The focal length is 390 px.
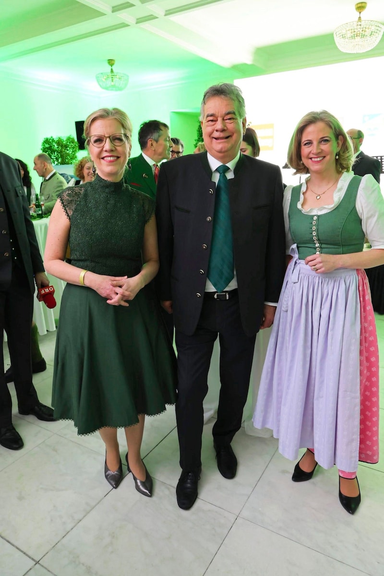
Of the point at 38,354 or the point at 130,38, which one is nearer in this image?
the point at 38,354

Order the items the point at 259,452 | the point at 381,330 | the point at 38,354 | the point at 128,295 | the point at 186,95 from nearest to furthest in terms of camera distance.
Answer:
the point at 128,295 < the point at 259,452 < the point at 38,354 < the point at 381,330 < the point at 186,95

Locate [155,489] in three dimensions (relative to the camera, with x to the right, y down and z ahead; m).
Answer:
(-0.17, 0.97, 1.87)

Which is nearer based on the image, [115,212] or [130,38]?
[115,212]

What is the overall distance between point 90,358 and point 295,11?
545 centimetres

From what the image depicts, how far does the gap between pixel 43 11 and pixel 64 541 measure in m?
5.99

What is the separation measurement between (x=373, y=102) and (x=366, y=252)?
4938 mm

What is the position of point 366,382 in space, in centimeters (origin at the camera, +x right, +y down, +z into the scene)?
(74, 40, 165)

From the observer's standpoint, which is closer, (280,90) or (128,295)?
(128,295)

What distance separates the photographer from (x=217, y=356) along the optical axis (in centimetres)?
233

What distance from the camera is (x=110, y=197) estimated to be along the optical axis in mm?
1532

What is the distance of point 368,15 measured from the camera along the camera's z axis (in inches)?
207

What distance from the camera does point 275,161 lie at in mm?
6688

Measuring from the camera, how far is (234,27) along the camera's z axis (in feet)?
18.1

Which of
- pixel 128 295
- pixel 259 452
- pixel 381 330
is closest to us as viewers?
pixel 128 295

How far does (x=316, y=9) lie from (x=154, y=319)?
5258 mm

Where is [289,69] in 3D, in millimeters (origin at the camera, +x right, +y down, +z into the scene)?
(1616, -3628, 6453)

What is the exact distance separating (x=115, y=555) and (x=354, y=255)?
5.00 ft

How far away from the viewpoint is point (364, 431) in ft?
5.61

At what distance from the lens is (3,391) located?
2.20m

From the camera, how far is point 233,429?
2010 millimetres

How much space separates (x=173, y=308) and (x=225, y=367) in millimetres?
400

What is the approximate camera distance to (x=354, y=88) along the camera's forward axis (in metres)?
5.64
